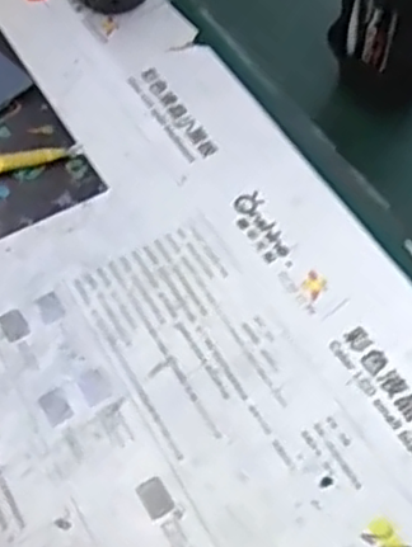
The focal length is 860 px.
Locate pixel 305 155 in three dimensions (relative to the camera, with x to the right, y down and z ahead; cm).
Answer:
(6.8, -8.2, 59.7)

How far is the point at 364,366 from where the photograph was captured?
1.733 feet

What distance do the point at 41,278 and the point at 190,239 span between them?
100mm

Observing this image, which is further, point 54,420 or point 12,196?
point 12,196

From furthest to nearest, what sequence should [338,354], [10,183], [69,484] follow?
1. [10,183]
2. [338,354]
3. [69,484]

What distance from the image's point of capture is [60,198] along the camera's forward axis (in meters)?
0.580

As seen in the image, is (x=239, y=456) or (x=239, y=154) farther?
(x=239, y=154)

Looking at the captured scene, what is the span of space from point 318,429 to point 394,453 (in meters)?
0.042

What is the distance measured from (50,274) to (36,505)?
0.143m

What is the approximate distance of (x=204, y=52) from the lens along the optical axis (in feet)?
2.107

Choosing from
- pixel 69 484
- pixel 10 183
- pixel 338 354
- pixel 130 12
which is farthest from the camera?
pixel 130 12

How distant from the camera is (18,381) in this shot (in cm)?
51.2

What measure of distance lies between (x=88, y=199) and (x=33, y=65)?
0.454 ft

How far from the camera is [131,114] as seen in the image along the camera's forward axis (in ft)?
2.030

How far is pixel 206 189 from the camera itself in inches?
23.11

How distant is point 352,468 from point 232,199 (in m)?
0.186

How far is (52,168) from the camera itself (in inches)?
23.32

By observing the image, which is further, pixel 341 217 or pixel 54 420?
pixel 341 217

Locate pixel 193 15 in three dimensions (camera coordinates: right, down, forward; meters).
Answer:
(-0.009, -0.201, 0.658)

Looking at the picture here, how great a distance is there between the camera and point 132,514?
0.478m

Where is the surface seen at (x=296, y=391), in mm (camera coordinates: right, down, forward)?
(51, 67, 518)

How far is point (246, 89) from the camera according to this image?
24.49 inches

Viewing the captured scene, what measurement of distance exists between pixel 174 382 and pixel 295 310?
0.289 ft
